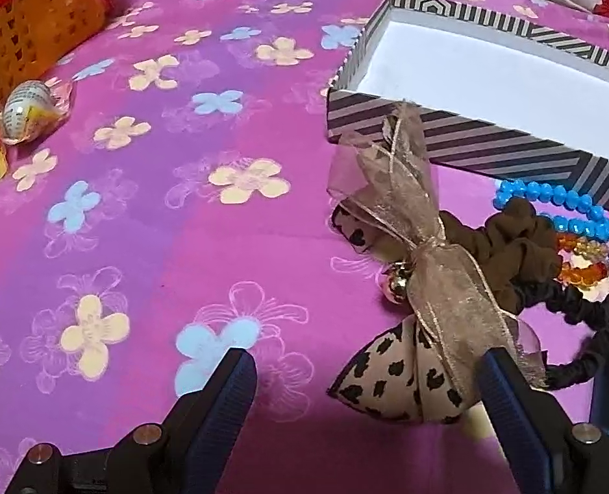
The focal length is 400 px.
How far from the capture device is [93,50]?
36.5cm

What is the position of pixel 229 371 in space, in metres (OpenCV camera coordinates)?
(-0.020, 0.032, 0.100)

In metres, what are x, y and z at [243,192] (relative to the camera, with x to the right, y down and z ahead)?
(-0.034, -0.030, 0.214)

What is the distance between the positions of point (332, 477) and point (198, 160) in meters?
0.186

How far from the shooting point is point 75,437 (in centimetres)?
13.5

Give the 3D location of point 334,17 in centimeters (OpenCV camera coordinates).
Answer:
(2.3, -24.5, 37.5)

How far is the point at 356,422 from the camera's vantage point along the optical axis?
5.50 inches

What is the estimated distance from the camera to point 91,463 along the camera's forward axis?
69mm

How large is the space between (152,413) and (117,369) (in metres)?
0.027

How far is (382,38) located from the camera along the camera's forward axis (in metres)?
0.331

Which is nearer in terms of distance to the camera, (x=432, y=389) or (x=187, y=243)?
(x=432, y=389)

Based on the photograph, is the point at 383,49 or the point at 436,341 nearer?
the point at 436,341

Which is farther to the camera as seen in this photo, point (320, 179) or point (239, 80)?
point (239, 80)

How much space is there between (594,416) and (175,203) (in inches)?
9.11

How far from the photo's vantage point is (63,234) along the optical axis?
202 mm

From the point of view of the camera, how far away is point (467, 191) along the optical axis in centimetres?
21.0

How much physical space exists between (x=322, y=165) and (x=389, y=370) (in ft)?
0.430

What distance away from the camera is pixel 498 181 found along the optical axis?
215mm

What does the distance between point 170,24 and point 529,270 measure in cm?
43.4

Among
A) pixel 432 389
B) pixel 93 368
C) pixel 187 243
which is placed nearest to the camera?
pixel 432 389

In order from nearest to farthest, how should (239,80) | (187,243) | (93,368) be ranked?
1. (93,368)
2. (187,243)
3. (239,80)

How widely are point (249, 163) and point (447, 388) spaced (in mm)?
165

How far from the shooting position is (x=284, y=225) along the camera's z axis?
0.199m
